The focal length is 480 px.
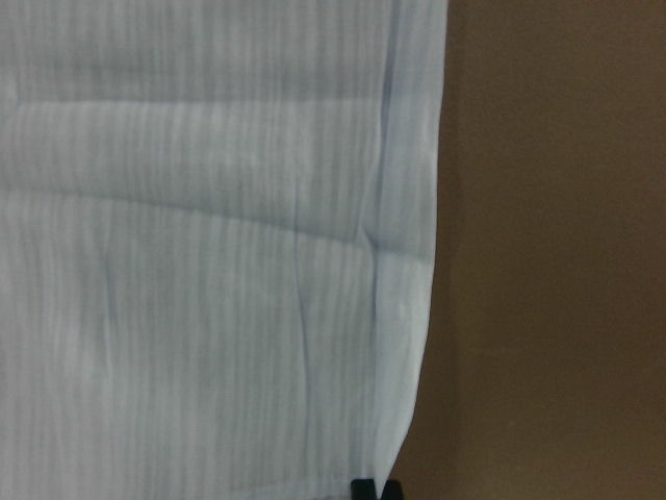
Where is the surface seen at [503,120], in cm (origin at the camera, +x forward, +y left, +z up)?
(14.6, -5.1, 3.9)

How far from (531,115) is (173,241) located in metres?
0.12

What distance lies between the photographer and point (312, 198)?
0.15 meters

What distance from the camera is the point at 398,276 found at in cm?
14.9

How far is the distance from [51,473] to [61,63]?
131 mm

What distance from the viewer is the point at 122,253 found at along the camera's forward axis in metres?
0.15

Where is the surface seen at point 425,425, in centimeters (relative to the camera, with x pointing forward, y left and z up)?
(15.6, -2.9, -5.7)

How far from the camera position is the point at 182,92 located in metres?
0.14

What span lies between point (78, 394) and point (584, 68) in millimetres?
187

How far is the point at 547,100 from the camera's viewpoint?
0.14m

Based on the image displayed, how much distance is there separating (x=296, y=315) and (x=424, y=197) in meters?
0.05

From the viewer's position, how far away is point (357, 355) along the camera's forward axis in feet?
0.50

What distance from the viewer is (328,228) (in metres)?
0.15

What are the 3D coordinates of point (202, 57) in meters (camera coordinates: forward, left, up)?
(0.143, 0.039, 0.057)

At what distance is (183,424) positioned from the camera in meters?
0.16

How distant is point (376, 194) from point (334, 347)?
50 mm

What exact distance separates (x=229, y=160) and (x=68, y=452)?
0.359ft

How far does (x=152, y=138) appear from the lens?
0.473ft
